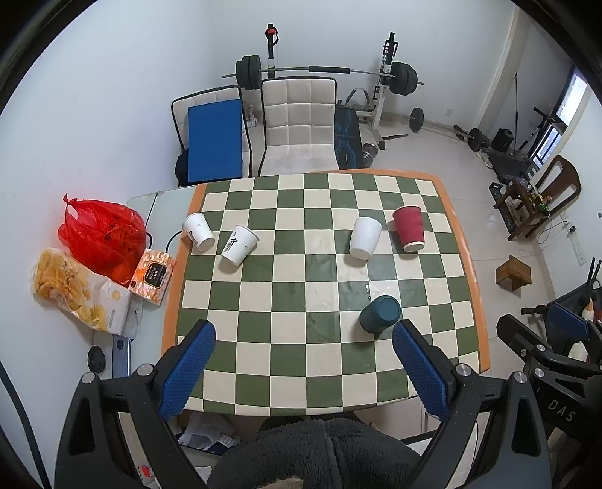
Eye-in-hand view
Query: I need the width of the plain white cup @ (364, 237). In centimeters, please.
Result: 6.9
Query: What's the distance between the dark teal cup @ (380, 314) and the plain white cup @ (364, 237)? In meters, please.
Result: 0.202
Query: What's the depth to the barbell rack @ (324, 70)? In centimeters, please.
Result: 141.5
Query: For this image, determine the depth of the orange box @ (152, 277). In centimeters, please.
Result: 50.8
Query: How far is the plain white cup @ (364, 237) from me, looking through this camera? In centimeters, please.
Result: 54.6
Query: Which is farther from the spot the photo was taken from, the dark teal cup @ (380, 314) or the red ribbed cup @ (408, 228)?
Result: red ribbed cup
